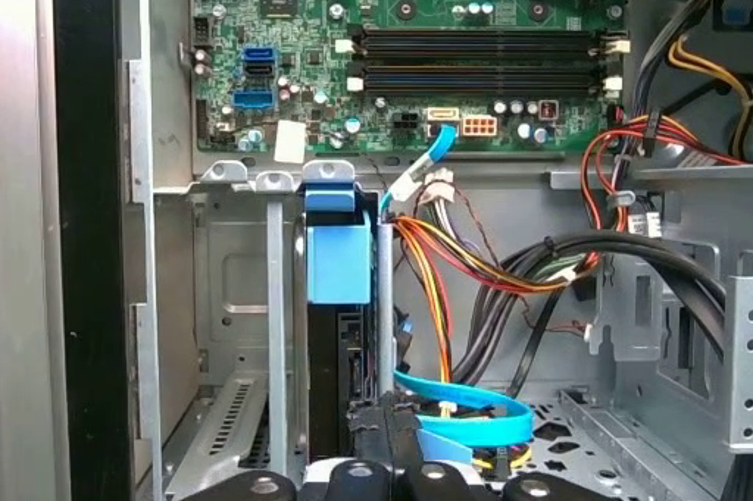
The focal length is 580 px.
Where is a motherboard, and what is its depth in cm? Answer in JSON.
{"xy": [368, 15], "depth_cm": 33.2}
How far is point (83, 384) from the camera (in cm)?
18.0
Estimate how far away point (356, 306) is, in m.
0.20
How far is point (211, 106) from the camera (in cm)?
33.4
